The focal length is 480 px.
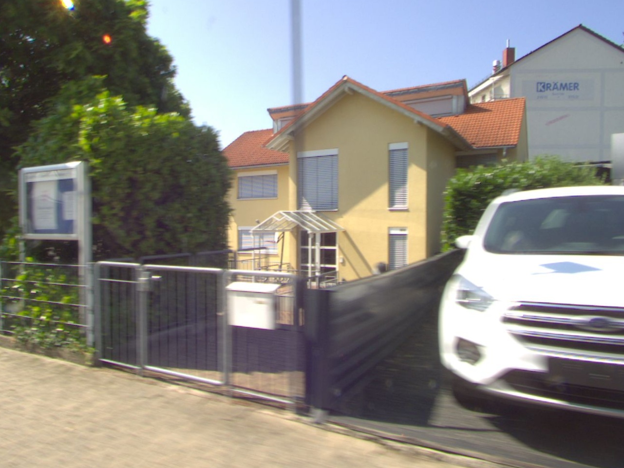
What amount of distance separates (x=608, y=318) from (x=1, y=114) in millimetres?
6522

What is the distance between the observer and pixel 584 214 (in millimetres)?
4123

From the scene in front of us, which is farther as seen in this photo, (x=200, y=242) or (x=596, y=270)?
(x=200, y=242)

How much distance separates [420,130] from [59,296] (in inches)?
633

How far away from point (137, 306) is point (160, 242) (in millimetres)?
822

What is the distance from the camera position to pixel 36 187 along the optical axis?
5.22 meters

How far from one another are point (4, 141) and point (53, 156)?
311 cm

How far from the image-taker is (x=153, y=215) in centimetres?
545

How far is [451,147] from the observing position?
2302 centimetres

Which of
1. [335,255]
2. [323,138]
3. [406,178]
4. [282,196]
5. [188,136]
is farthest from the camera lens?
[282,196]

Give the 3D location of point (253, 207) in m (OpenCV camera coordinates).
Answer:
(-3.64, -1.60, 29.27)

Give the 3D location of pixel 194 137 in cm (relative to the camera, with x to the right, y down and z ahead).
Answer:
(-159, -126, 635)

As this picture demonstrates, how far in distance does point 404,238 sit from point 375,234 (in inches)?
44.6

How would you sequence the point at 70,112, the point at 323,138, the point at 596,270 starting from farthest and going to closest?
the point at 323,138, the point at 70,112, the point at 596,270

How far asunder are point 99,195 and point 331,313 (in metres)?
13.0

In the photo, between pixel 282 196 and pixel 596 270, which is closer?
pixel 596 270

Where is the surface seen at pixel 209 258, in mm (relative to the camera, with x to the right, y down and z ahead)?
(-1431, 325, 6544)

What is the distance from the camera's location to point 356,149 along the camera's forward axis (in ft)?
65.3

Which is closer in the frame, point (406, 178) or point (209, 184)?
point (209, 184)

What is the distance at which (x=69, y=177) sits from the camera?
16.0ft

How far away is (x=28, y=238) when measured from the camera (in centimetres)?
521

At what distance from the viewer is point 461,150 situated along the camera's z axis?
943 inches

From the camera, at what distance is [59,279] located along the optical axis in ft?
16.3
